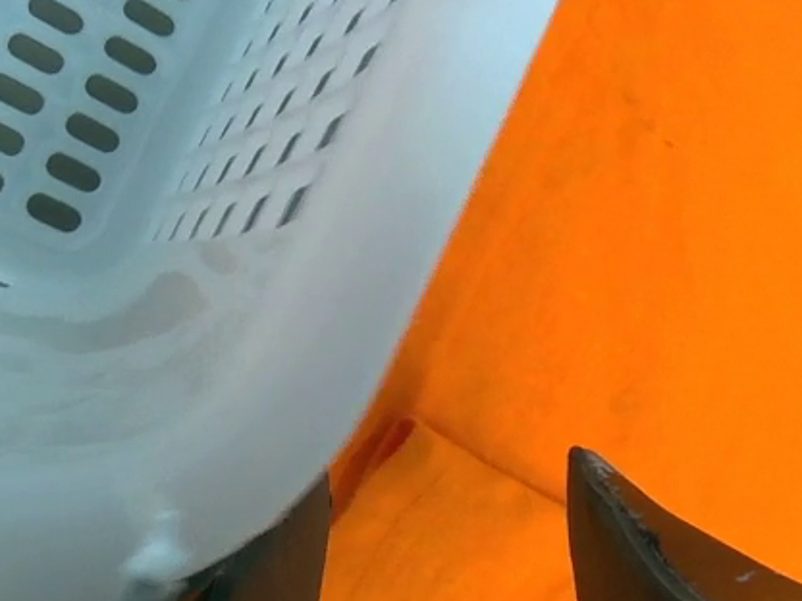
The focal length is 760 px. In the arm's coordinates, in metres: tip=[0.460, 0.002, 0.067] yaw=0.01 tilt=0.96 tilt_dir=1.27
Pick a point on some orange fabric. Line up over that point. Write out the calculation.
Orange fabric: at (745, 264)
Spot straight below the gripper: (380, 455)
Gap right in the picture ≈ 0.118 m
Gap up in the picture ≈ 0.054 m
Picture right, in the arm's axes = (cos(yaw), sin(yaw)) = (cos(0.01), sin(0.01)) = (1.000, 0.010)
Picture up, in the arm's axes = (-sin(yaw), cos(yaw)) = (-0.010, 1.000)
Move = gap right · picture right + gap up · picture up = 0.118 · (1.000, 0.010) + 0.054 · (-0.010, 1.000) = (0.117, 0.055) m
New position = tip + move = (0.460, 0.002) + (0.117, 0.055) = (0.577, 0.057) m
Distance to move = √(0.117² + 0.055²) = 0.129 m
Already lined up (within 0.02 m)? 0.129 ≥ 0.02, so no
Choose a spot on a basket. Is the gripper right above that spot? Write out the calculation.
Basket: at (149, 158)
Spot straight below the gripper: (380, 455)
Gap right in the picture ≈ -0.054 m
Gap up in the picture ≈ 0.068 m
Picture right, in the arm's axes = (cos(yaw), sin(yaw)) = (cos(0.01), sin(0.01)) = (1.000, 0.010)
Picture up, in the arm's axes = (-sin(yaw), cos(yaw)) = (-0.010, 1.000)
Move = gap right · picture right + gap up · picture up = -0.054 · (1.000, 0.010) + 0.068 · (-0.010, 1.000) = (-0.055, 0.067) m
New position = tip + move = (0.460, 0.002) + (-0.055, 0.067) = (0.405, 0.069) m
Distance to move = √((-0.055)² + 0.067²) = 0.087 m
Lined up (within 0.02 m)? 0.087 ≥ 0.02, so no
